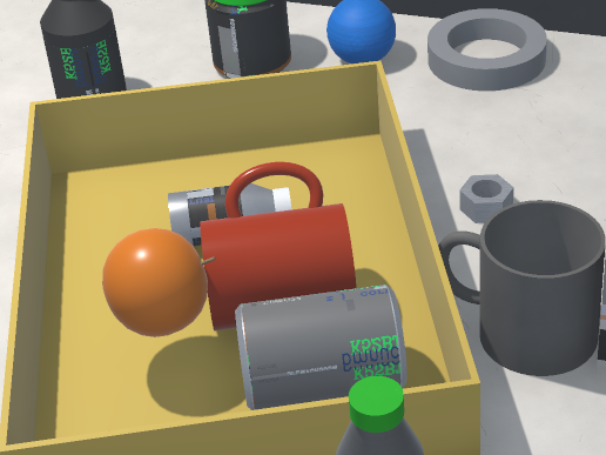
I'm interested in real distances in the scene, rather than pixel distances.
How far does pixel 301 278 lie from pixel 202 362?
9.8 centimetres

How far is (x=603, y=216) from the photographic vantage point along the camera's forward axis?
3.561ft

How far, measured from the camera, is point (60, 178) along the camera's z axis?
46.50 inches

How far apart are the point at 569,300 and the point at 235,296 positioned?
0.770ft

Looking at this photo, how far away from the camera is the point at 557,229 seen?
0.969 m

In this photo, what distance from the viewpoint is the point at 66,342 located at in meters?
1.012

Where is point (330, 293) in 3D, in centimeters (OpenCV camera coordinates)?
(1.9, 4.5, 92.6)

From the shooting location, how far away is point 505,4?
1.441 m

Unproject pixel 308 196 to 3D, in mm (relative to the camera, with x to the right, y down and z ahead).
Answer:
(4, -26, 1132)

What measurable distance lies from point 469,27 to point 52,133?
42.1 cm

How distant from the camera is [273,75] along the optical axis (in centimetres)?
115.2

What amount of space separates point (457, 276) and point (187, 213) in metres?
0.217

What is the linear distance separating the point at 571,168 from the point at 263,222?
1.016ft

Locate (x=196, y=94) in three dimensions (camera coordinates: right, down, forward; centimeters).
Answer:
(-9.1, -11.3, 115.4)

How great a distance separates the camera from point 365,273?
1.048m

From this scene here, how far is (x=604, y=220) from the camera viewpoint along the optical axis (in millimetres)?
1082

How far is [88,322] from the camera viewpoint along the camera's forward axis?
102.8 centimetres
